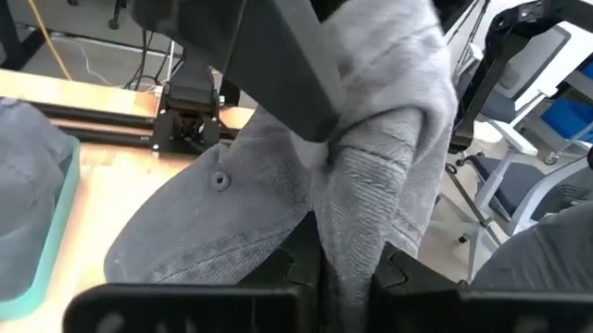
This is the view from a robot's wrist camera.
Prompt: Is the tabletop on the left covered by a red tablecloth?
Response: No, its light wooden surface is bare in view.

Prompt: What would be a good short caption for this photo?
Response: Robot gripper grasping grey fabric above a wooden table

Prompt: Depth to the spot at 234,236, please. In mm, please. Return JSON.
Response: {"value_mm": 97}

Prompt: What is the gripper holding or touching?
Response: Grey fabric with a stitched eyelet

